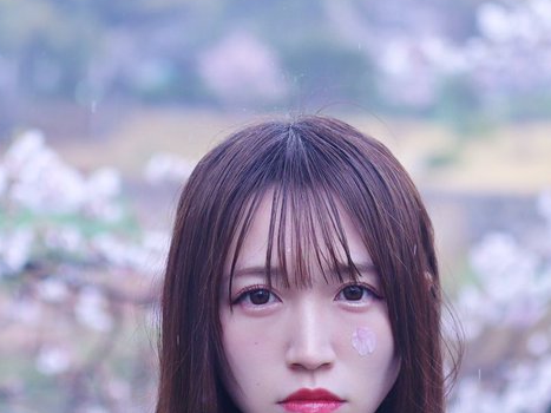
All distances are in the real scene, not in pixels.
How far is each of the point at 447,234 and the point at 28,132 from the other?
519 cm

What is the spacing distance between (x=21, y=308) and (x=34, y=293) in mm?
144

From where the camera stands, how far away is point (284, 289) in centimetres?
113

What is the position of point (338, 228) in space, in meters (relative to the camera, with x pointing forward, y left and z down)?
(1.12, -0.06, 0.02)

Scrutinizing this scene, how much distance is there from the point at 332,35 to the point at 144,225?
3.99 meters

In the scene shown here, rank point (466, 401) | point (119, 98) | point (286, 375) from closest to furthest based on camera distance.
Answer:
1. point (286, 375)
2. point (466, 401)
3. point (119, 98)

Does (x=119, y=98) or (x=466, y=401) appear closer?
(x=466, y=401)

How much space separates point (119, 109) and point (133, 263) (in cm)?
490

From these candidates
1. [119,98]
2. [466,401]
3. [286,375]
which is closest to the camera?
[286,375]

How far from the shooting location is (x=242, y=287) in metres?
1.13

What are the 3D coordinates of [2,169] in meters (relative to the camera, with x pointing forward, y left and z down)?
(3.29, 0.74, -0.10)

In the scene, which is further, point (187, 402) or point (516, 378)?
point (516, 378)

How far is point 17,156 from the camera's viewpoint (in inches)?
131

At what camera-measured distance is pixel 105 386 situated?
13.5 ft

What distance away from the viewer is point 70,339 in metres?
6.29

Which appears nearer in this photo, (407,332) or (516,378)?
(407,332)

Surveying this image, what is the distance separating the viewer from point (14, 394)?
369 centimetres

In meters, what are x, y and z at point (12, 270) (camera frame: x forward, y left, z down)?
(3.08, 0.67, 0.16)

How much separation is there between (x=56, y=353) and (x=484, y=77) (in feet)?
6.78

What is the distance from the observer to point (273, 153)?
3.83ft

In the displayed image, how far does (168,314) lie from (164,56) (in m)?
7.46

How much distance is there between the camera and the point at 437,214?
8.50 m

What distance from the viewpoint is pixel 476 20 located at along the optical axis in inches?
375
